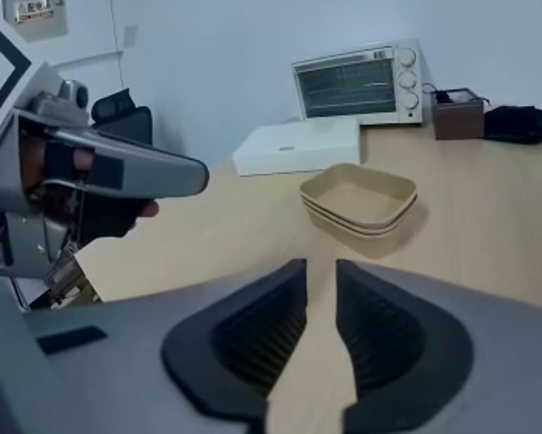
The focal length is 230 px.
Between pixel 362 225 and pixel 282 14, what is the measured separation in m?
1.009

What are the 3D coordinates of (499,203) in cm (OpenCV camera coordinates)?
(34.7, 0.5, 25.8)

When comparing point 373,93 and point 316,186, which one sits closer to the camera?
point 316,186

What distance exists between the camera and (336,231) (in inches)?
13.04

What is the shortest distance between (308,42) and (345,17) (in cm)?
19.6

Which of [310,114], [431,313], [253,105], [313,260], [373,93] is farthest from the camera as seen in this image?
[253,105]

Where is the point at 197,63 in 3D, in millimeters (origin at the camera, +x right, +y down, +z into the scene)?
(-481, -876, 1191)

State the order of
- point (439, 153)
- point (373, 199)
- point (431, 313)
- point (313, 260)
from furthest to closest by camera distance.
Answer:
point (439, 153) → point (373, 199) → point (313, 260) → point (431, 313)

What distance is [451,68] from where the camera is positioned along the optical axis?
1.795 feet

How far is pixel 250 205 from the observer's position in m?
0.492

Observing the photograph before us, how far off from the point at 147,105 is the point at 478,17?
2.220 meters

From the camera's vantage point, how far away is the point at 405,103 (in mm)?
533

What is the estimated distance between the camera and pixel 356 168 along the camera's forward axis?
0.371 m

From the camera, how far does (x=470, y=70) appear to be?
511 mm

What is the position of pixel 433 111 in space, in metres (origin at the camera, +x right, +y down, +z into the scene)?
(0.402, -0.245, 0.442)

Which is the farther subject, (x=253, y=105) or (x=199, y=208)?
(x=253, y=105)

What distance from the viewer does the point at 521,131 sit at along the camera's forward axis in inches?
12.98

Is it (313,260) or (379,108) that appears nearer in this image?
(313,260)

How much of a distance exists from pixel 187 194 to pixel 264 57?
107.7 cm

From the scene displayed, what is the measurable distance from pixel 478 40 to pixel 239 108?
1.193 metres

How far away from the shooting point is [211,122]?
1410 millimetres

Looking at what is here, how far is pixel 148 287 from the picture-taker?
1.213 ft

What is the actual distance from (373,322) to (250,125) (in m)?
1.300
